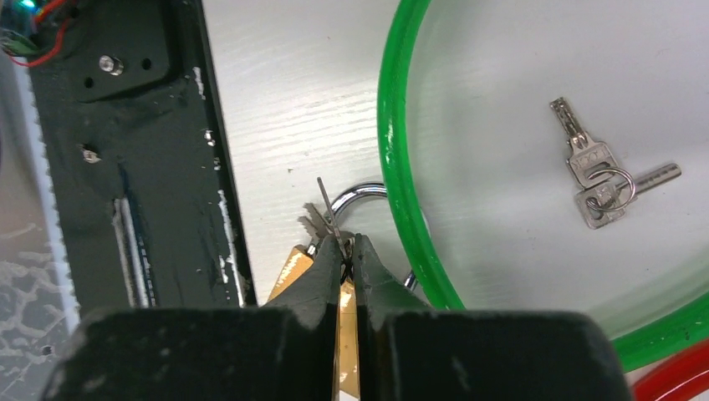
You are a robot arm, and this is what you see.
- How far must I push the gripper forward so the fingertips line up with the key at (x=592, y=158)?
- About 31 mm along the axis.
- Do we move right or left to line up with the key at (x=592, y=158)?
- Right, no doubt.
